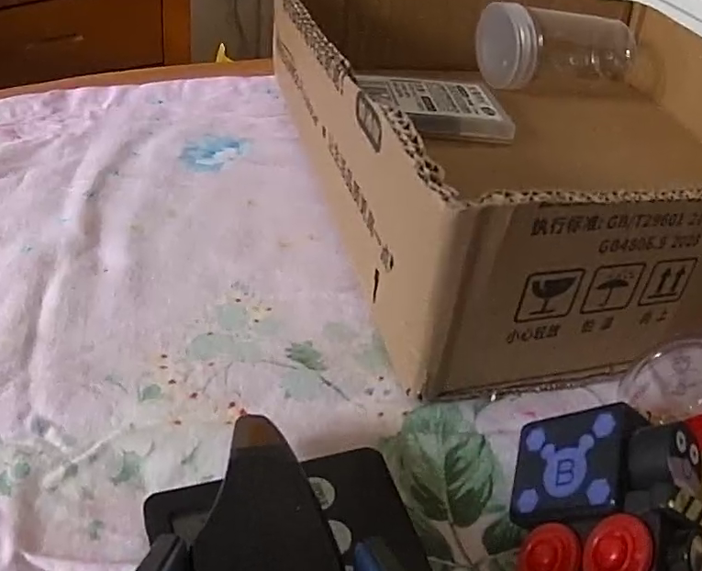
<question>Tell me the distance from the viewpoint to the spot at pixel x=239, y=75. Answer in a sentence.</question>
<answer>I'd estimate 0.401 m.</answer>
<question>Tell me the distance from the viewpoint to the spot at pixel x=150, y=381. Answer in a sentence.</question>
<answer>I'd estimate 0.211 m.</answer>
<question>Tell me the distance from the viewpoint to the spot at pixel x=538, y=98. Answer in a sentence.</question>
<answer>I'd estimate 0.387 m.</answer>
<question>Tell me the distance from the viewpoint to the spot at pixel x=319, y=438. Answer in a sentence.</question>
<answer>I'd estimate 0.201 m.</answer>
